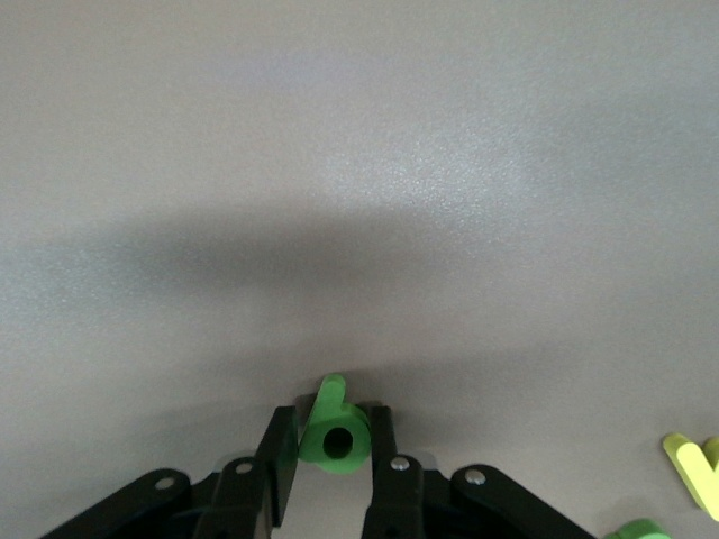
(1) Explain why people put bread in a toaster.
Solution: A toaster heats and browns the bread so it becomes warm and crisp.
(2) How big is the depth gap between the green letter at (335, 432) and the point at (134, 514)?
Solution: 5.8 cm.
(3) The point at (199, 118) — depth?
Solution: 14.9 cm.
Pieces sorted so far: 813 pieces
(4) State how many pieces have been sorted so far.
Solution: 813 pieces
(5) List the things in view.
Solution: Black gripper fingers, green pieces, yellow piece, grey surface
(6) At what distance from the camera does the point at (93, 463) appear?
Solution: 16.2 cm.
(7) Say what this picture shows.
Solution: It shows a black gripper with a green, letter-like piece between its fingertips above a plain grey surface, with other colourful pieces near the lower right corner.
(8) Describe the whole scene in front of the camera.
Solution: A black two-fingered gripper reaches in from the bottom edge over a plain greyish surface, with a green piece that has a round hole between its fingertips. Near the lower right corner are a yellow piece and part of another green piece. Soft shadows and a faint shine fall across the otherwise empty surface.
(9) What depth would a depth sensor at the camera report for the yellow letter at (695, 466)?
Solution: 15.4 cm.
